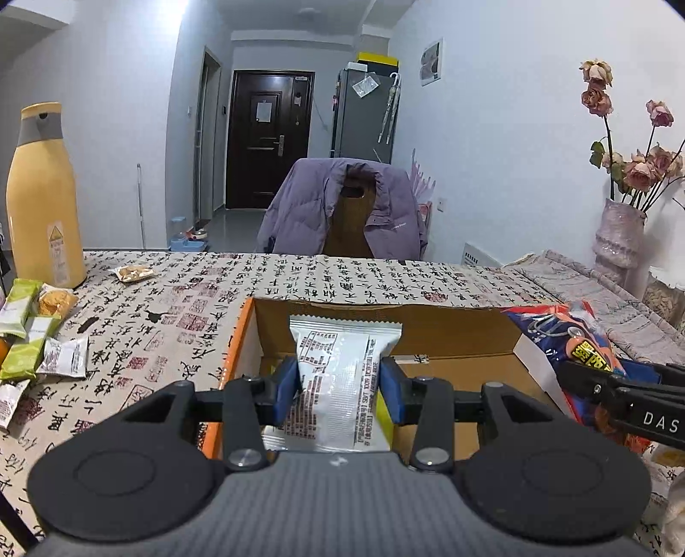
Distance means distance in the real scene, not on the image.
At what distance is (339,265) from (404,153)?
227.4 centimetres

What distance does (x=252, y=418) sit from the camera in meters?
0.076

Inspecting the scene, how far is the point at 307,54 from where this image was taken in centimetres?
366.7

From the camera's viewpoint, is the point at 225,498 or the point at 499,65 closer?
the point at 225,498

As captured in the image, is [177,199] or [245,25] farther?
[245,25]

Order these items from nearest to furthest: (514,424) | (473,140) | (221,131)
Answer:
(514,424)
(473,140)
(221,131)

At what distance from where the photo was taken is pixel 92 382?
0.237 meters

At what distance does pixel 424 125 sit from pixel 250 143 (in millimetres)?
2950

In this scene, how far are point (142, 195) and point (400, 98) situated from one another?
8.052ft

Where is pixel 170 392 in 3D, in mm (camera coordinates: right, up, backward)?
(-52, -32, -84)

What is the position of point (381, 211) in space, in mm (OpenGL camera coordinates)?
(150, 270, -1132)

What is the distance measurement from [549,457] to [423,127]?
2469mm

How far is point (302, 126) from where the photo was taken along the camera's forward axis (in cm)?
419.7

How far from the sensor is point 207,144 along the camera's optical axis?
11.094 feet

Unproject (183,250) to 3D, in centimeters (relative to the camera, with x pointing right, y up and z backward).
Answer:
(-133.4, 30.2, -249.6)

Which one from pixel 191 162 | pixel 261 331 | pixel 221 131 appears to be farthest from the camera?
pixel 221 131

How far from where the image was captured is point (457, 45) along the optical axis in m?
1.468

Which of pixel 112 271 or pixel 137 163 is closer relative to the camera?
pixel 112 271

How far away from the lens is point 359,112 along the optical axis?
2.683 metres

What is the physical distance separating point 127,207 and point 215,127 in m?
1.888

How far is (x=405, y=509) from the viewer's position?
4.4 cm

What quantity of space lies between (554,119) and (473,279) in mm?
839

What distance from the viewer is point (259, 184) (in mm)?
4416
